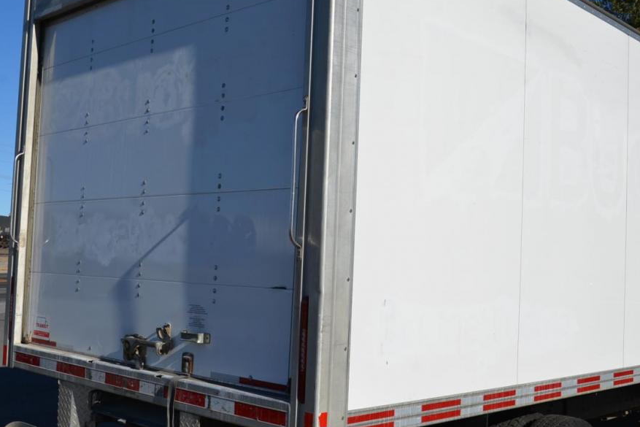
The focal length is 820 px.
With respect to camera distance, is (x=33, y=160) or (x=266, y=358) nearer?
(x=266, y=358)

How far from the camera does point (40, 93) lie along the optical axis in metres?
5.59

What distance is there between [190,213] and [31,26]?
7.28ft

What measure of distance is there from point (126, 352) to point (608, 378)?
3.09m

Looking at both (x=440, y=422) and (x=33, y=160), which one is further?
(x=33, y=160)

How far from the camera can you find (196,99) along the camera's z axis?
14.4ft

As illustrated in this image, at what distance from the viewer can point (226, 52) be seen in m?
4.24

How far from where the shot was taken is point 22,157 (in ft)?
18.1

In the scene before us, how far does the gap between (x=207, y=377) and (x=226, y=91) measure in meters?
1.45

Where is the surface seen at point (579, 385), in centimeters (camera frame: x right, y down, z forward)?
(160, 106, 508)

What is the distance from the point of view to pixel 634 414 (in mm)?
7848

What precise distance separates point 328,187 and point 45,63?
2975 mm

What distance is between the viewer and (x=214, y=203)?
4161mm

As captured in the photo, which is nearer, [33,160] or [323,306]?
[323,306]

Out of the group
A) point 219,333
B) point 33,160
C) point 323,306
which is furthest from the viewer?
point 33,160

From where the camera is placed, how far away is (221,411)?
3904 millimetres

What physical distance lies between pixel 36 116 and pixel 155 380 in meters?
2.30

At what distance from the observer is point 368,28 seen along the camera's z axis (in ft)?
12.2

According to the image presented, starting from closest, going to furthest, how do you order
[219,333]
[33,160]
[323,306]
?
[323,306], [219,333], [33,160]

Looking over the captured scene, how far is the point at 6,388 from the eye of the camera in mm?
9641

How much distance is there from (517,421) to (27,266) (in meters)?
3.32

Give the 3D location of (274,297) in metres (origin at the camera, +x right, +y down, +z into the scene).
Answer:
(-0.21, 0.39, 3.78)

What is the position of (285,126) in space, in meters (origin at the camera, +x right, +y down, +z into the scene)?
(-0.16, -0.41, 3.83)
